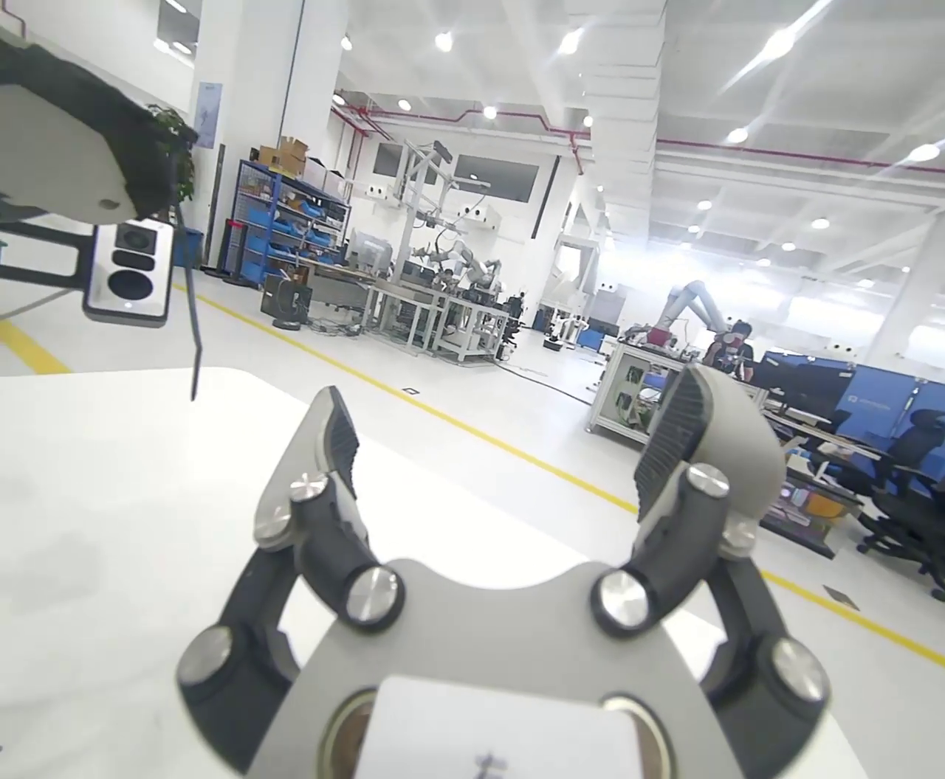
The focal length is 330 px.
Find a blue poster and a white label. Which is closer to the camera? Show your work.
Blue poster: at (208, 110), depth ≈ 383.4 cm
White label: at (503, 730), depth ≈ 4.1 cm
Compare the depths: 4.1 < 383.4
Closer to the camera: white label
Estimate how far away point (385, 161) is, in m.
6.05
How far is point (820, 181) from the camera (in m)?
4.57
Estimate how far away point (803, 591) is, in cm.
166.4
